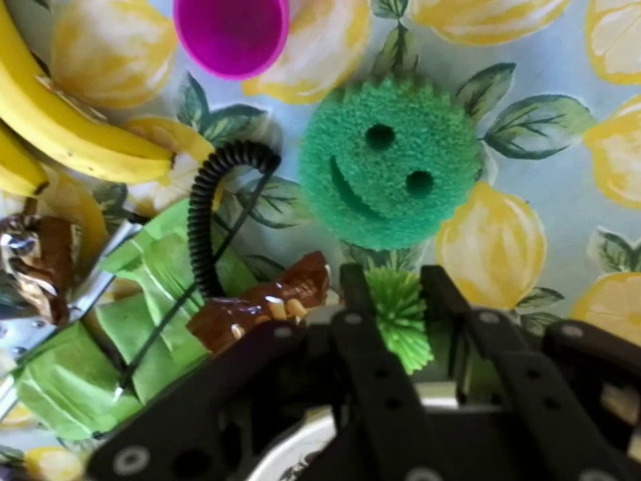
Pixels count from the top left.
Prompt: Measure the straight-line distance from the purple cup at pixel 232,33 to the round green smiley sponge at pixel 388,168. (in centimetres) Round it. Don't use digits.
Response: eleven centimetres

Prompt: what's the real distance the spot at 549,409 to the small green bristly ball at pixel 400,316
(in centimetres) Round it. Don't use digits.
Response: eight centimetres

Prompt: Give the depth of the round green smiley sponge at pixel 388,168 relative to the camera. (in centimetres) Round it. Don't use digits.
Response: twenty-seven centimetres

